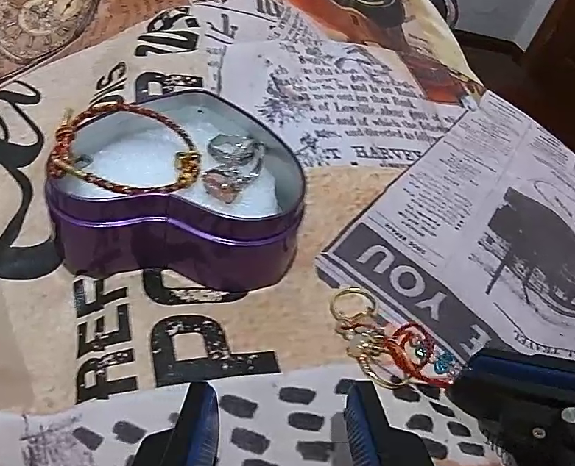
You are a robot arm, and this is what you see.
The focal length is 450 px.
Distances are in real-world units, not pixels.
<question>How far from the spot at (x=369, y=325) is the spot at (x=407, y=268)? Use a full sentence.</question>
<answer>In the real scene, the spot at (x=407, y=268) and the spot at (x=369, y=325) are separated by 38 mm, point to point.</answer>
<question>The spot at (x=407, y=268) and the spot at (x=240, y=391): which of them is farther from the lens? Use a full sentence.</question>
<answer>Out of the spot at (x=407, y=268) and the spot at (x=240, y=391), the one further from the camera is the spot at (x=407, y=268).</answer>
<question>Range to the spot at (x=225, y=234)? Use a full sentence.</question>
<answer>In this image, the depth of the spot at (x=225, y=234) is roughly 153 mm.</answer>
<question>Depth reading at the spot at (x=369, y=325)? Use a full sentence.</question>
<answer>From where the picture was taken, the spot at (x=369, y=325) is about 172 mm away.</answer>
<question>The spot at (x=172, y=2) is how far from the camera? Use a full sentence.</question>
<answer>From where the picture was taken, the spot at (x=172, y=2) is about 381 mm away.</answer>
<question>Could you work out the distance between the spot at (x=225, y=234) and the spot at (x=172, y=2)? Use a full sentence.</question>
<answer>The segment joining the spot at (x=225, y=234) and the spot at (x=172, y=2) has a length of 330 mm.</answer>
